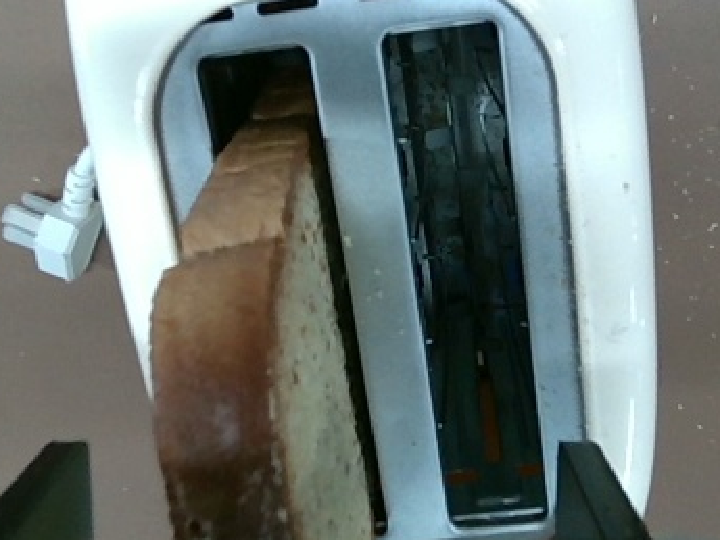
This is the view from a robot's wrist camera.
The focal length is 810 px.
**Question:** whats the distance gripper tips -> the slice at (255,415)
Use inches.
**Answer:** 1.9in

